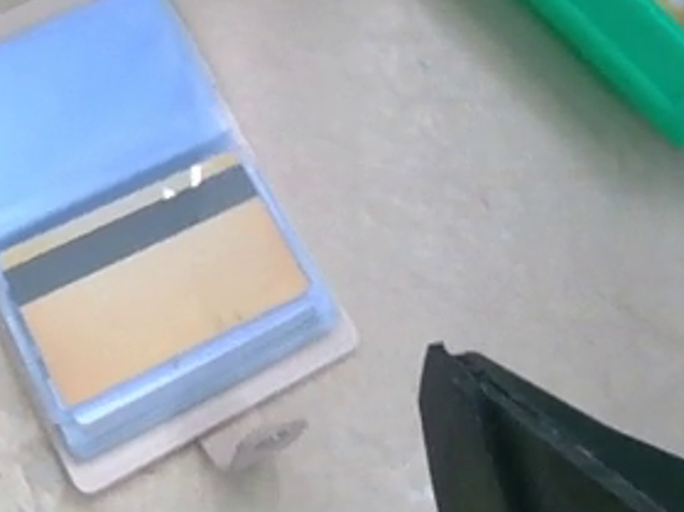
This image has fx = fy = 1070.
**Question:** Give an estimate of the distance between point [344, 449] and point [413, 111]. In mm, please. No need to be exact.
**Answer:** 123

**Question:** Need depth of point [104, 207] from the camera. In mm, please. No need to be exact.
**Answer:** 342

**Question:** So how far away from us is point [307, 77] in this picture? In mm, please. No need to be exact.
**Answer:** 385

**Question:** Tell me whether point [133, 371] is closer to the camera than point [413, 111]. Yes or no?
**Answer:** yes

